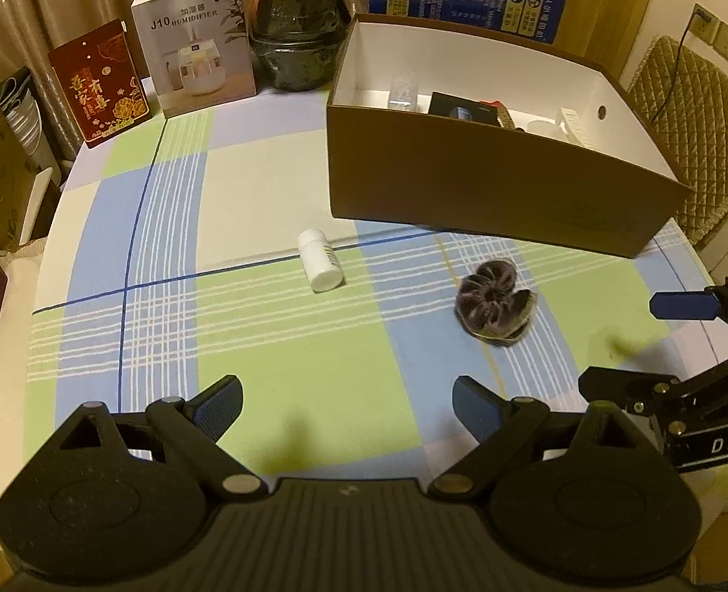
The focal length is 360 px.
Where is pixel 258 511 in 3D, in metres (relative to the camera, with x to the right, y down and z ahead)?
(-0.018, 0.037, 0.052)

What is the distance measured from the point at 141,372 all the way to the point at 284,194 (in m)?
0.21

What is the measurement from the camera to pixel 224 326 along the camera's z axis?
0.27 m

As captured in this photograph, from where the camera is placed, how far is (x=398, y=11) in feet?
1.17

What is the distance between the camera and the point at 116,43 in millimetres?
276

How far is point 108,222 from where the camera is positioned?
310 millimetres

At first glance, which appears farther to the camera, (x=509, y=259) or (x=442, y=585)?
(x=509, y=259)

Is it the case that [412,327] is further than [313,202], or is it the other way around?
[313,202]

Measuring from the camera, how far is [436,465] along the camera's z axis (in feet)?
0.73

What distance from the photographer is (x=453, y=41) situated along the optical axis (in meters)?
0.36

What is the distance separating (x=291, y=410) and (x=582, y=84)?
526mm

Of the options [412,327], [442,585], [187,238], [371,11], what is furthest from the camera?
[371,11]

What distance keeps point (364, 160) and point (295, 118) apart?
0.20 meters

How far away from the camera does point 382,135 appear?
238 millimetres

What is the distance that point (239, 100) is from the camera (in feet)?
1.38

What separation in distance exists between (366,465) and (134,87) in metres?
0.50

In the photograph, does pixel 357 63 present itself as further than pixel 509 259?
Yes

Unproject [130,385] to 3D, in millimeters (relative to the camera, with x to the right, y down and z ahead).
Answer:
(-181, 70, 235)

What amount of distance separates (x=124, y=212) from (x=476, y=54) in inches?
17.96

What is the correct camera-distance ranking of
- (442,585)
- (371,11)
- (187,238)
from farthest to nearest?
1. (371,11)
2. (187,238)
3. (442,585)

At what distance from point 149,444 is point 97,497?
0.04 meters

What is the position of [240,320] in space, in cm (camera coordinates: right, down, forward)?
(-9.6, 1.9, 27.0)

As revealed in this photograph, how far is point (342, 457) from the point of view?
0.22 meters
